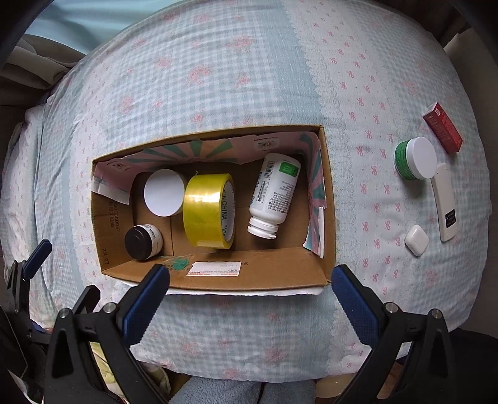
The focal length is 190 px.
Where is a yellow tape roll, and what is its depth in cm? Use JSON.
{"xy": [210, 197], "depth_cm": 20.2}
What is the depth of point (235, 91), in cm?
27.6
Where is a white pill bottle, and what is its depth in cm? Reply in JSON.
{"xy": [270, 202], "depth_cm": 23.4}
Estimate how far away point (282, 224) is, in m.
0.277
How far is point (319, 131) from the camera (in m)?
0.176
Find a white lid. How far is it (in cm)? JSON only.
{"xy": [165, 187], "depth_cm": 25.7}
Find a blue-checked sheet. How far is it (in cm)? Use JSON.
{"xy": [357, 69], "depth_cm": 24.2}
